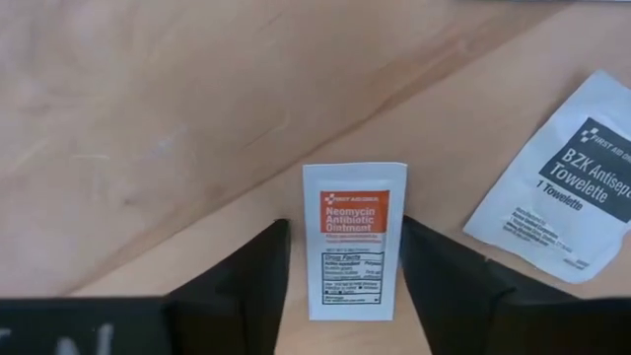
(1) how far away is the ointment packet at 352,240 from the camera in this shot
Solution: 10.4 centimetres.
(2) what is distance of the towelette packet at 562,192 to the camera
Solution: 9.5 centimetres.
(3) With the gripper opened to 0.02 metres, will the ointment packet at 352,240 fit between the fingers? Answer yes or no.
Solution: No.
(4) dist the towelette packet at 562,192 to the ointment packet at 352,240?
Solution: 6.5 centimetres.
